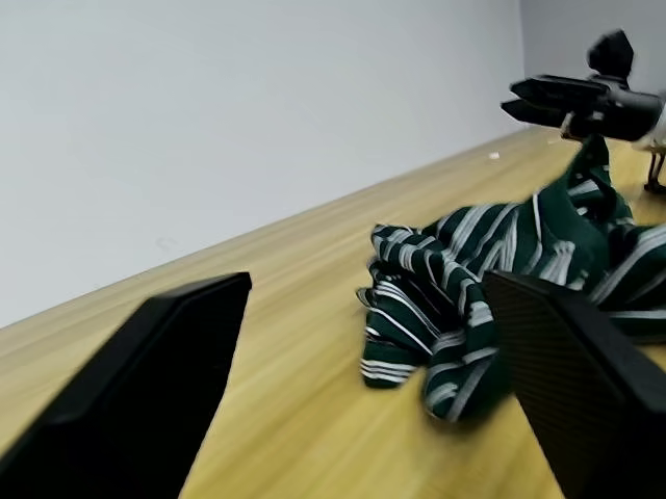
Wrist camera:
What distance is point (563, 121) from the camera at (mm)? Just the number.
346
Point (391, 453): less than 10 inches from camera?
yes
